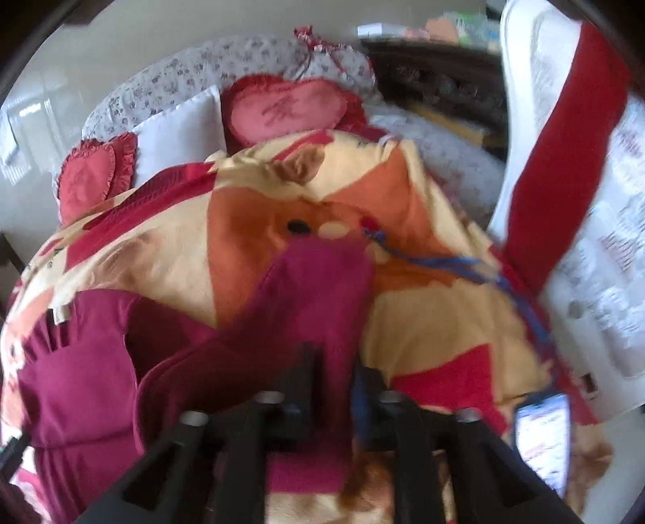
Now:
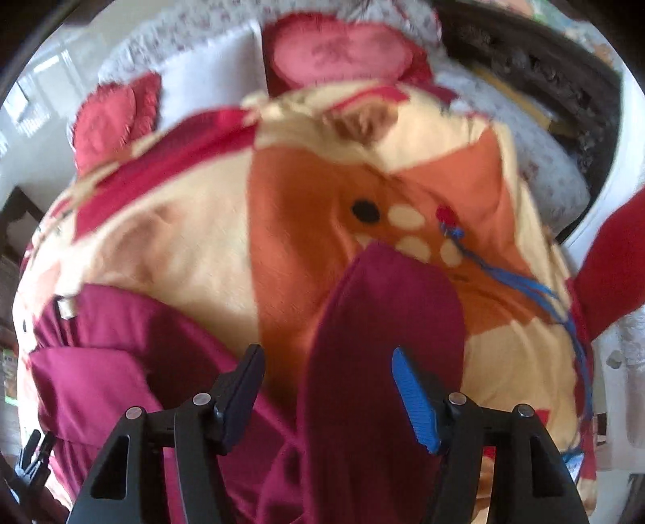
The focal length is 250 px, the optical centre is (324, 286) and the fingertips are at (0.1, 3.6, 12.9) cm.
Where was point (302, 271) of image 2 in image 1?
[247, 266]
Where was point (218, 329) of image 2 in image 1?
[186, 314]
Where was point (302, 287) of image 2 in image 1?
[246, 276]
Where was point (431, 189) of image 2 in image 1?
[354, 206]
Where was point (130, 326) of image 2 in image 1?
[117, 316]
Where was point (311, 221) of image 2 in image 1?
[253, 234]
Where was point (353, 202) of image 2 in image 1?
[288, 222]
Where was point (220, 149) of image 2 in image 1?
[187, 193]
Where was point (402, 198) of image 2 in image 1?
[330, 217]
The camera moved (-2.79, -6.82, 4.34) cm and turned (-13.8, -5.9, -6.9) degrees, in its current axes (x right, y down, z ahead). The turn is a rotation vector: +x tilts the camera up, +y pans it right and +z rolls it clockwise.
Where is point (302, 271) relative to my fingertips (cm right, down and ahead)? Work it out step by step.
In image 1: (247, 266)
Lens distortion: small
Without the rotation = (247, 266) rotated by (13.8, 5.9, 6.9) degrees = (278, 196)
Shift in y = 196 - 271 = -75 px
Pixels from centre = 196 - 286 = -90 px
Depth = (focal length * move down - pixels from centre * move ahead) / shift = (250 * (-6.82) - (-90) * 4.34) / (-75) = (-1705 - (-390.6)) / (-75) = -1314.4 / (-75) = 17.5 cm
Right of the camera = (x - centre x) * depth / focal length = (302 - 324) * 17.5 / 250 = -1.5 cm
Down from the camera = (y - centre y) * depth / focal length = (271 - 286) * 17.5 / 250 = -1.1 cm
From the fingertips = (right, down, depth) - fingertips = (-1.5, -1.1, 17.5) - (0.1, 3.6, 12.9) = (-1.6, -4.7, 4.6) cm
Is that point where the fingertips would close? no
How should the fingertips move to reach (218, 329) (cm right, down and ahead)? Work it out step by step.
In image 1: (186, 314)
Lens distortion: large, but it mostly cancels out here
Without the rotation = (186, 314) rotated by (13.8, 5.9, 6.9) degrees = (218, 239)
Shift in y = 239 - 329 = -90 px
Pixels from centre = 239 - 286 = -47 px
Depth = (focal length * move down - pixels from centre * move ahead) / shift = (250 * (-6.82) - (-47) * 4.34) / (-90) = (-1705 - (-203.98)) / (-90) = -1501.02 / (-90) = 16.7 cm
Right of the camera: about -7.7 cm
Down from the camera: about 3.1 cm
From the fingertips = (right, down, depth) - fingertips = (-7.7, 3.1, 16.7) - (0.1, 3.6, 12.9) = (-7.8, -0.5, 3.8) cm
Is that point where the fingertips would close? no
